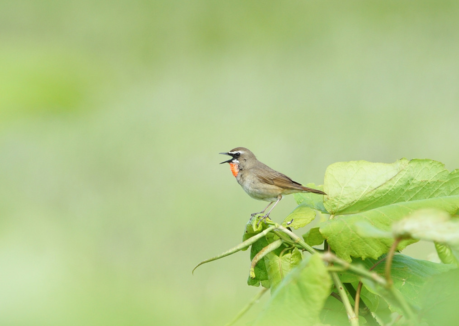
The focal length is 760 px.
Depth estimate for the green leaf near (405, 276), please. Use a full sentence.
Answer:
The camera is separated from the green leaf near (405, 276) by 1.141 m.
Please estimate how far the green leaf near (405, 276) lies from the plant stem near (390, 261). Use a full sentence.
Answer:
A straight line from the green leaf near (405, 276) to the plant stem near (390, 261) would be 0.327 m long.
How far away from the viewer does the plant stem near (390, 261) sit? Use a full sentence.
Answer:
From where the picture was taken, the plant stem near (390, 261) is about 0.833 m away.
